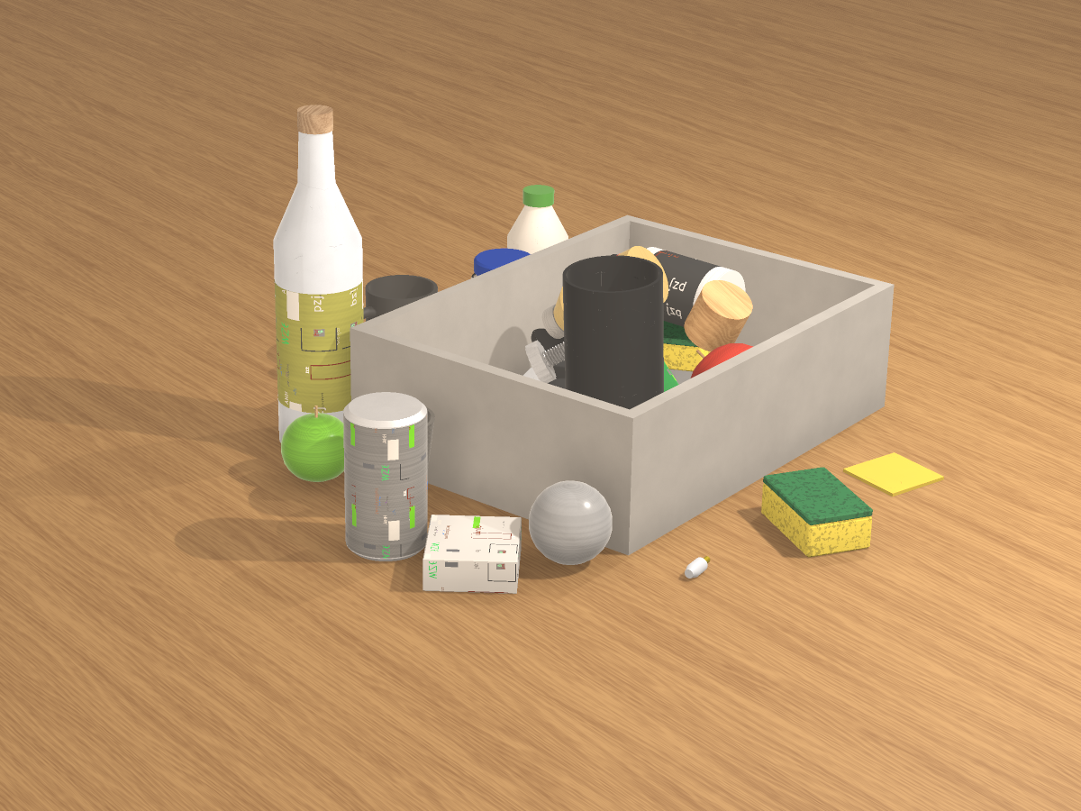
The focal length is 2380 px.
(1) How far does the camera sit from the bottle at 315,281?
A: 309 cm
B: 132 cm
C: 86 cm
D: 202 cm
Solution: D
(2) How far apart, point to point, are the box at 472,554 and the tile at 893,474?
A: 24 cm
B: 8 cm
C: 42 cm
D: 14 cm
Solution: C
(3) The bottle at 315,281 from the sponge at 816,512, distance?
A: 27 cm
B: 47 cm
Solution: B
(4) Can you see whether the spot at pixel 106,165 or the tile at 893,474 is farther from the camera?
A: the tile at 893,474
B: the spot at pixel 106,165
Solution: B
